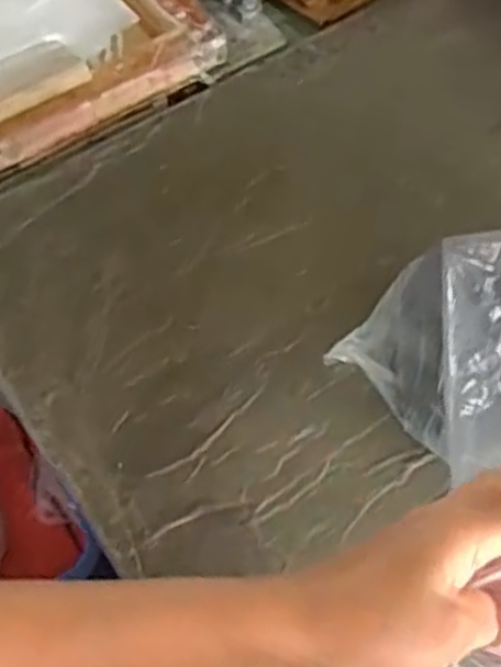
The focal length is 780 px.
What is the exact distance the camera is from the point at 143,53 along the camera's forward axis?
28.26 inches

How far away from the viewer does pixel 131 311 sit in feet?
2.10

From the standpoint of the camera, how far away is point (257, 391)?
0.62 meters

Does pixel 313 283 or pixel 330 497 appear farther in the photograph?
pixel 313 283

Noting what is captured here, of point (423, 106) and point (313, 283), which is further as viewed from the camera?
point (423, 106)

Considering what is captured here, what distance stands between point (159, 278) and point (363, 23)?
1.152 feet

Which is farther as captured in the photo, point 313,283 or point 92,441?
point 313,283

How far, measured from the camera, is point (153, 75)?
2.362 feet

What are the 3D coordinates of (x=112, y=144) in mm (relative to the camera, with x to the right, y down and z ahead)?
(-126, -174, 707)

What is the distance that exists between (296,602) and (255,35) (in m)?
0.62

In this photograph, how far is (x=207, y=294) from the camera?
65.5cm

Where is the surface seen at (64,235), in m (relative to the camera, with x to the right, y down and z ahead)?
(-0.159, -0.084, 0.659)

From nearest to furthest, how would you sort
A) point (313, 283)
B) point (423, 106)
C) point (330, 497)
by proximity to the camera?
point (330, 497) → point (313, 283) → point (423, 106)

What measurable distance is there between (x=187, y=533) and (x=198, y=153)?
1.105 feet

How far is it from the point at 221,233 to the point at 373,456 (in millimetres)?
231

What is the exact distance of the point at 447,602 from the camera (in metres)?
0.30

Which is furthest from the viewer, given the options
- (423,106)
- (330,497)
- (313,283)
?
(423,106)

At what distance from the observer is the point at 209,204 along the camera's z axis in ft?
2.26

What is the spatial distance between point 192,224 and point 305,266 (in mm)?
105

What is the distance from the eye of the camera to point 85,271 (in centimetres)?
64.8

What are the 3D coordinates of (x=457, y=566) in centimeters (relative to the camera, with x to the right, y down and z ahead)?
(8.1, 9.2, 31.5)

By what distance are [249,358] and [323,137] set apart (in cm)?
23.5

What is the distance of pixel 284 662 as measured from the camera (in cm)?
31.0
